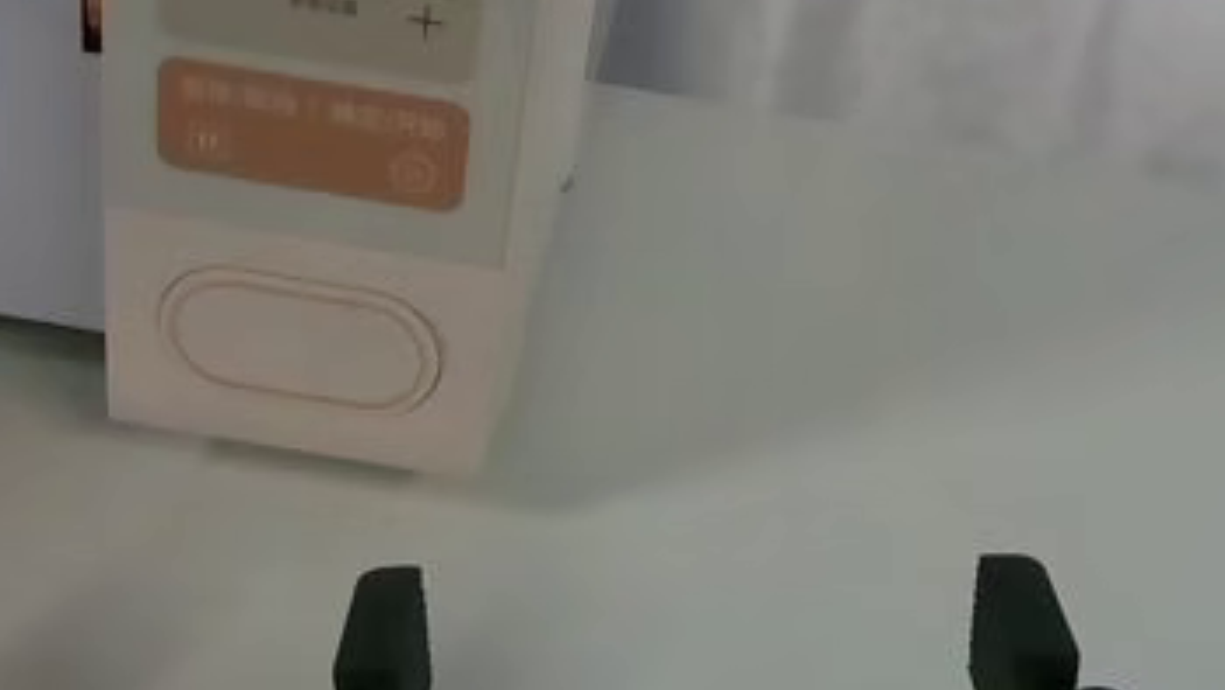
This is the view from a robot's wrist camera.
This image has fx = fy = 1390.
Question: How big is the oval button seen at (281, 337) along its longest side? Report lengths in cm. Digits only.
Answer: 5.7

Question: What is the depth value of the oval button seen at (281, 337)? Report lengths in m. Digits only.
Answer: 0.274

